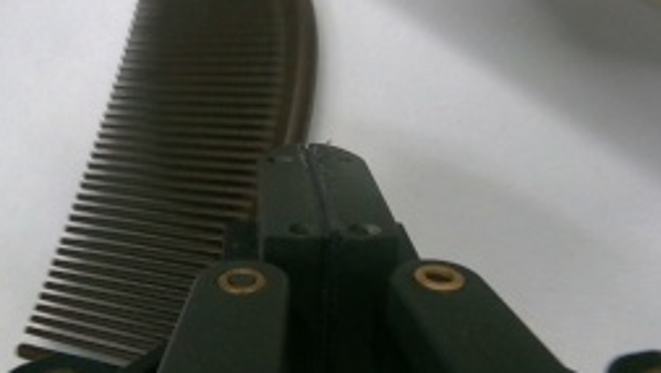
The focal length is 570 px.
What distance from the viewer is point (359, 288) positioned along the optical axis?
7.6 cm

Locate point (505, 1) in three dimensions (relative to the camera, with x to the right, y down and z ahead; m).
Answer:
(0.037, -0.040, 0.128)

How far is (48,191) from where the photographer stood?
0.431ft

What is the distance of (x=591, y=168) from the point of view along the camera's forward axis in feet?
0.37

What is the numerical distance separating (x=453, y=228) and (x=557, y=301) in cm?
2.2

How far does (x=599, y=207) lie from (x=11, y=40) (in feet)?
0.49

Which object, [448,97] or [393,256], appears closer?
[393,256]

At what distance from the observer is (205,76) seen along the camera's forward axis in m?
0.13

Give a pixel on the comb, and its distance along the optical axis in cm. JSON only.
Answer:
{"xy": [197, 116], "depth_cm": 12.8}

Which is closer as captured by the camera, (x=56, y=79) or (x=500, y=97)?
(x=500, y=97)

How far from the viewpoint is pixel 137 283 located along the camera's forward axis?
0.386 ft

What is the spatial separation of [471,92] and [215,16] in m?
0.06

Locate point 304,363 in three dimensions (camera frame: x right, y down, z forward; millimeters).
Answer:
(-4, 24, 76)

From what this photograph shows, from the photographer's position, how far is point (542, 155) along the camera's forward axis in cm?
11.6

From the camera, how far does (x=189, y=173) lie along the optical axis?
12.3 cm

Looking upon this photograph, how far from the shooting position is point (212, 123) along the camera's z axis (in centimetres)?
12.6

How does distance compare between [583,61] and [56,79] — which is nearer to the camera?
[583,61]

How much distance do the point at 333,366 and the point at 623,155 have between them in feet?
0.24
